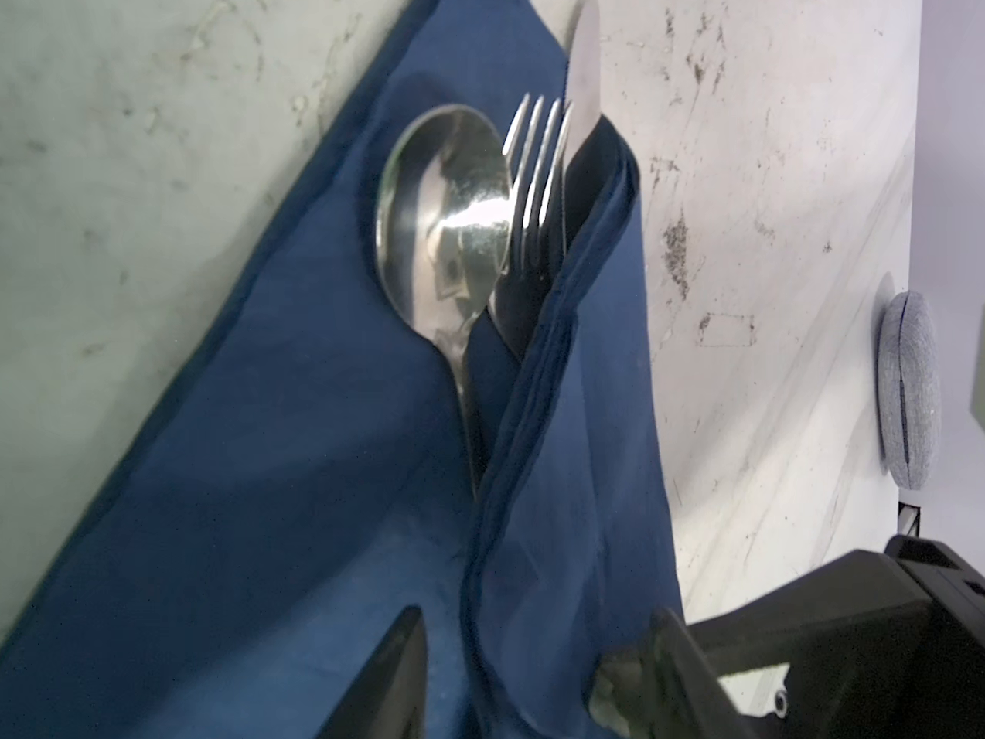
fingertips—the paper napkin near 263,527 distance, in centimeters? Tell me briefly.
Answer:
Straight-line range from the fingertips to the paper napkin near 263,527: 5.5 centimetres.
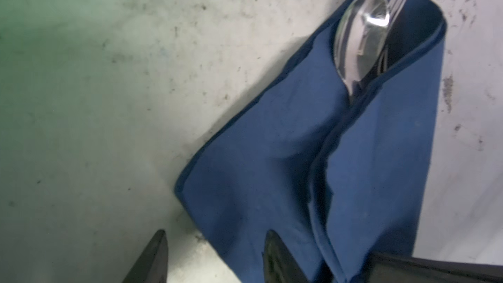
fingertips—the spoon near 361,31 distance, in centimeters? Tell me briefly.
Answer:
Straight-line range from the fingertips to the spoon near 361,31: 12.7 centimetres.
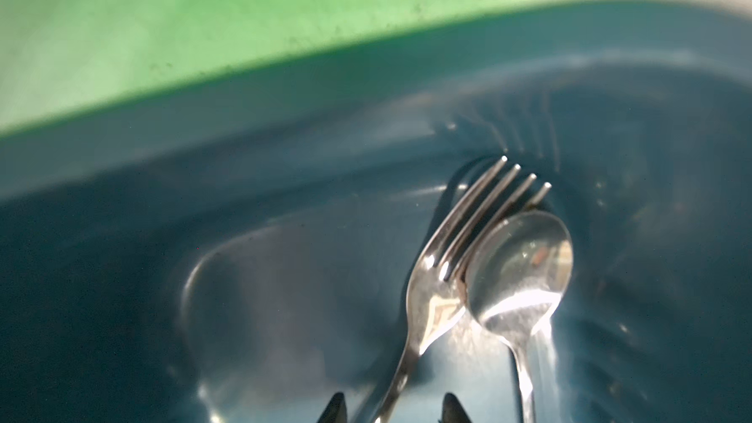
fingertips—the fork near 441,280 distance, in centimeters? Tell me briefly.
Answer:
Straight-line range from the fingertips to the fork near 441,280: 4.4 centimetres.
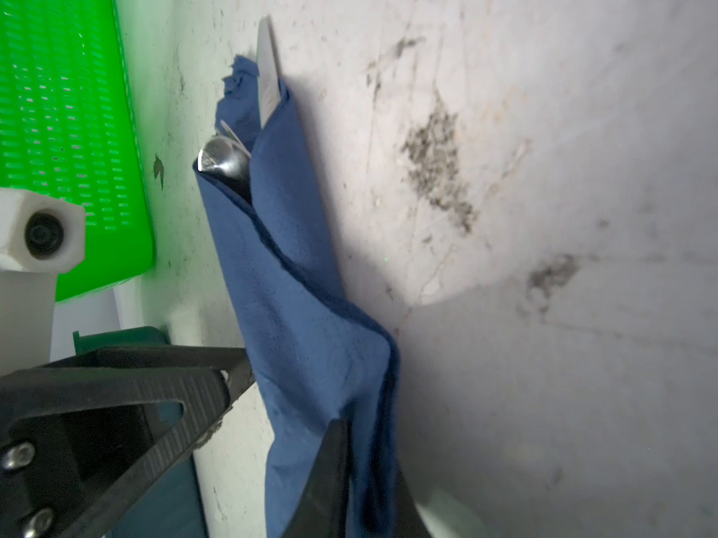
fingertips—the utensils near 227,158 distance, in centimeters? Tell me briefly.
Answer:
Straight-line range from the fingertips to the utensils near 227,158: 10.0 centimetres.
